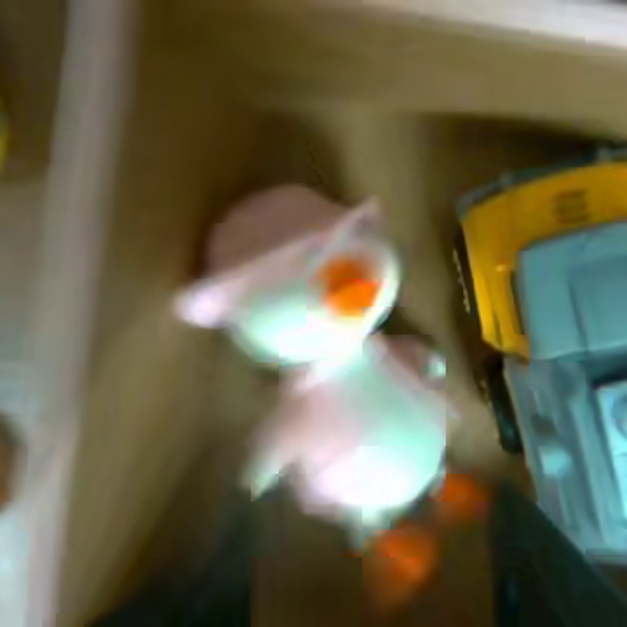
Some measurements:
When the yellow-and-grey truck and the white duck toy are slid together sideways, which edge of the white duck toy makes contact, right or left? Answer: right
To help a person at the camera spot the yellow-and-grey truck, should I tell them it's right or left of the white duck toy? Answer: right
